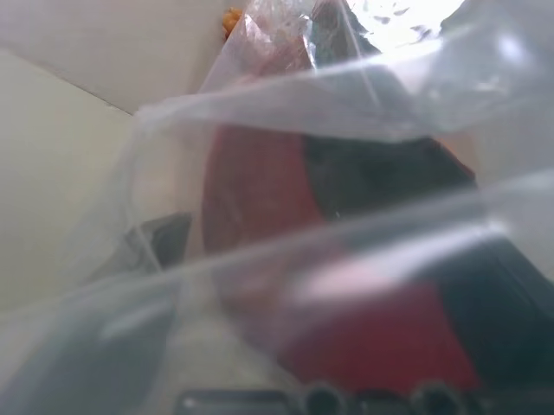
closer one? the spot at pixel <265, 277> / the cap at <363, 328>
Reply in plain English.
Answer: Looks like the cap at <363, 328>.
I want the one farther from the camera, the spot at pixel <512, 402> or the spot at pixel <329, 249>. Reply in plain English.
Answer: It's the spot at pixel <329, 249>.
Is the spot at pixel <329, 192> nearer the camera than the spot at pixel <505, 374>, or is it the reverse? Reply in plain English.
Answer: The spot at pixel <505, 374>, I think.
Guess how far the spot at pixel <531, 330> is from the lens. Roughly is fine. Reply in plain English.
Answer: The camera is 113 mm from the spot at pixel <531, 330>.
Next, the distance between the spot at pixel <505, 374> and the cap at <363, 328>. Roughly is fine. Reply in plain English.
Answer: About 43 mm apart.
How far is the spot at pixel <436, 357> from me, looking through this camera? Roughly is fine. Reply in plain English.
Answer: 100 mm from the camera.
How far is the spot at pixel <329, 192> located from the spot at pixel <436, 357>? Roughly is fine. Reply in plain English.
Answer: Somewhere around 93 mm.
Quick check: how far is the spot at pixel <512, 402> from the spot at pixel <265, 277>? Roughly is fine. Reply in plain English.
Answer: I get 91 mm.
